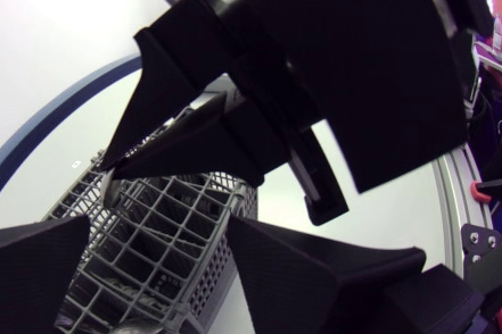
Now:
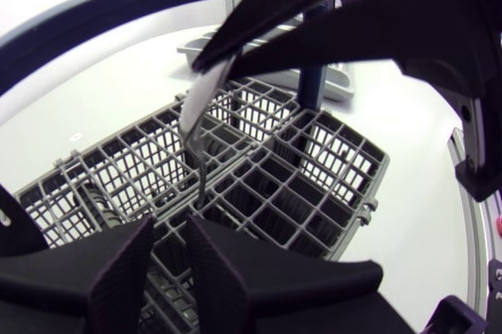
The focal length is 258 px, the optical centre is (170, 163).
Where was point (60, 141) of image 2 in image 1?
[63, 170]
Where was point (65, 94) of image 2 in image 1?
[62, 127]
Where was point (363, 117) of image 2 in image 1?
hidden
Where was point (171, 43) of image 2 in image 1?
hidden
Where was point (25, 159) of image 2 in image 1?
[34, 189]
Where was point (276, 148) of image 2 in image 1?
hidden
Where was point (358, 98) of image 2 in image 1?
hidden
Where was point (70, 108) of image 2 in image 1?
[67, 140]
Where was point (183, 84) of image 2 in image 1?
hidden
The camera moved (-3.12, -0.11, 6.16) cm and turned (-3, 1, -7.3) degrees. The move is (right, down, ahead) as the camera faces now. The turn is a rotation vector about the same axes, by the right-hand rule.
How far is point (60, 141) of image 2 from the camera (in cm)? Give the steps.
Same point in image 1: (63, 170)
Lens distortion: too large to triangulate
Depth ≈ 41.0 cm
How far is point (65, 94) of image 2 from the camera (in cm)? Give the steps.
Same point in image 1: (62, 127)
Lens distortion: too large to triangulate
Depth ≈ 55.3 cm
